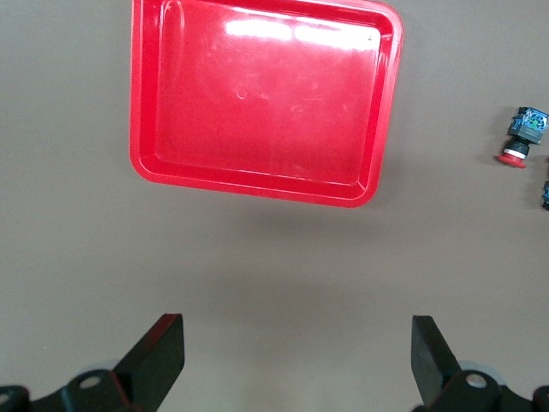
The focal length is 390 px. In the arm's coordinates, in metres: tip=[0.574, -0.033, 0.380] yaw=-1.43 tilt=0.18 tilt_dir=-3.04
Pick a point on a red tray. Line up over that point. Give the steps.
Red tray: at (263, 83)
Where the gripper would land: (317, 148)
Error right in the picture: about -0.069 m
Error up in the picture: about 0.090 m
Picture right, in the arm's axes = (cos(yaw), sin(yaw)) = (cos(-1.43), sin(-1.43)) = (0.140, -0.990)
Picture up, in the arm's axes = (-sin(yaw), cos(yaw)) = (0.990, 0.140)
Move = error right * picture right + error up * picture up = -0.069 * (0.140, -0.990) + 0.090 * (0.990, 0.140) = (0.079, 0.081) m
Target = tip + move = (0.574, -0.033) + (0.079, 0.081) = (0.653, 0.048) m
Distance to move = sqrt(0.079^2 + 0.081^2) = 0.113 m
Lined up before the move (within 0.02 m)? 0.113 >= 0.02, so no
